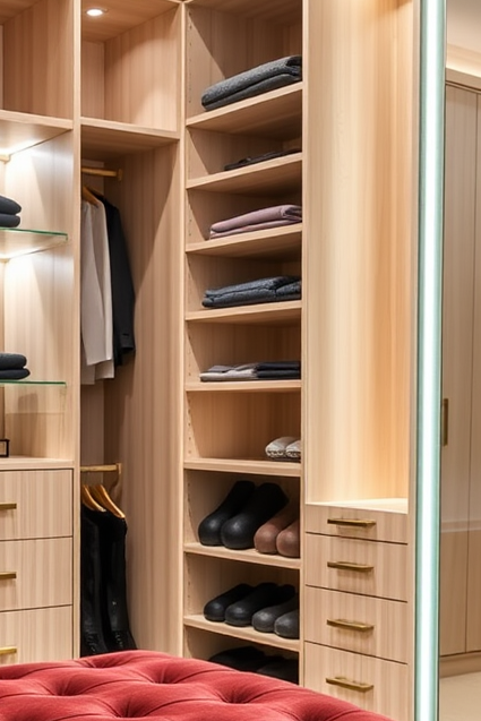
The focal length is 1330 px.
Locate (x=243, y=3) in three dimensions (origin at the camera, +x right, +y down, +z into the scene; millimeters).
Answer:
(7, -1197, 4673)

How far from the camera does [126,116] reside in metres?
4.91

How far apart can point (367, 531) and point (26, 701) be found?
5.85 feet

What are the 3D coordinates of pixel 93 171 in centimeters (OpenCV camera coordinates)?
(-51, -65, 470)

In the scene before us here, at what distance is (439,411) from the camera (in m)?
3.72

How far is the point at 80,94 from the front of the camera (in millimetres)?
4667

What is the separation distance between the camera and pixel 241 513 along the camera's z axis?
14.6ft

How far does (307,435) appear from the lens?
4015 mm

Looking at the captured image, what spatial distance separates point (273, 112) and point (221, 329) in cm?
76

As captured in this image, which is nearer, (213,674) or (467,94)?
(213,674)

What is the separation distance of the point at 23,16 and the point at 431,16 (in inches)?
63.1

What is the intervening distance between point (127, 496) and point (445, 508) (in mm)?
1537

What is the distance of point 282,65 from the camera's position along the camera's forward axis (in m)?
4.24

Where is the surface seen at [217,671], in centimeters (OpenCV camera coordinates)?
(-4, 59, 248)

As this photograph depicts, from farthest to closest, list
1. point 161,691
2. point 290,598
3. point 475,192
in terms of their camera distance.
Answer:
1. point 290,598
2. point 475,192
3. point 161,691

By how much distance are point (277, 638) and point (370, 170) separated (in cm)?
148

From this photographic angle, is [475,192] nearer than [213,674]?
No

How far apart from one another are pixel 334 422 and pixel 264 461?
0.46m

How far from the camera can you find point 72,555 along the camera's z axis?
4.29 m

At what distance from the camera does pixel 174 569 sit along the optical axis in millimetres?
4575

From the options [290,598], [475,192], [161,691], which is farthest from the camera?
[290,598]

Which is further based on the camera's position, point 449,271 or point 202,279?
point 202,279

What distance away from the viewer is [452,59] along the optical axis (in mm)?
3743
